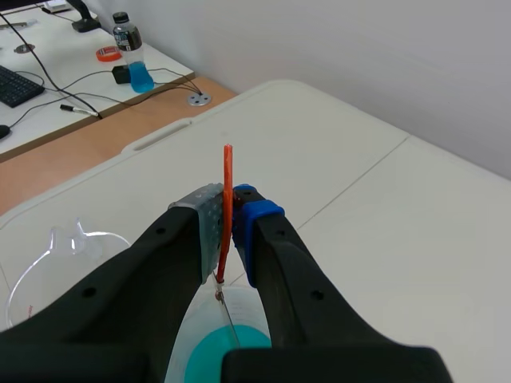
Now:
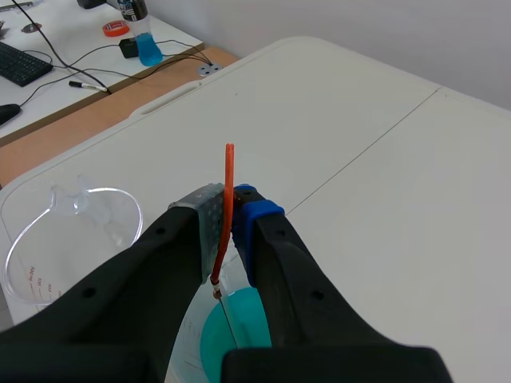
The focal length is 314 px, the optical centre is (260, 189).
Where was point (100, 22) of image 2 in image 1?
[93, 47]
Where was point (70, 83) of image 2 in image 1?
[61, 106]
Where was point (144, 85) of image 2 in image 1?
[135, 112]
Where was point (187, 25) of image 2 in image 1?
[179, 54]
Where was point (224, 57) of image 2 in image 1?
[214, 87]
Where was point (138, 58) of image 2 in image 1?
[130, 85]
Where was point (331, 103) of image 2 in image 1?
[312, 146]
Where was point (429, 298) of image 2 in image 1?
[392, 336]
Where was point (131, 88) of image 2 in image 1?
[122, 113]
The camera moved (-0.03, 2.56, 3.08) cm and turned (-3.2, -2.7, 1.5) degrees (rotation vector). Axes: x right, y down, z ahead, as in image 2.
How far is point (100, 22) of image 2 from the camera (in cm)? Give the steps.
Match in image 1: (93, 47)
Lens distortion: small
Without the rotation = (93, 47) rotated by (3.2, 2.7, -1.5) degrees = (104, 33)
Disparity in y = 33 - 22 = 11 px
Pixels from centre = 33 - 189 = -156 px
Depth = (focal length * move down - pixels from centre * move ahead) / disparity = (314 * 2.56 - (-156) * 3.08) / 11 = (803.84 - (-480.48)) / 11 = 1284.32 / 11 = 116.8 cm
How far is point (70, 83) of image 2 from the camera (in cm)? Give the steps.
Match in image 1: (61, 106)
Lens distortion: small
Without the rotation = (61, 106) rotated by (3.2, 2.7, -1.5) degrees = (76, 95)
Disparity in y = 95 - 83 = 12 px
Pixels from centre = 95 - 189 = -94 px
Depth = (focal length * move down - pixels from centre * move ahead) / disparity = (314 * 2.56 - (-94) * 3.08) / 12 = (803.84 - (-289.52)) / 12 = 1093.36 / 12 = 91.1 cm
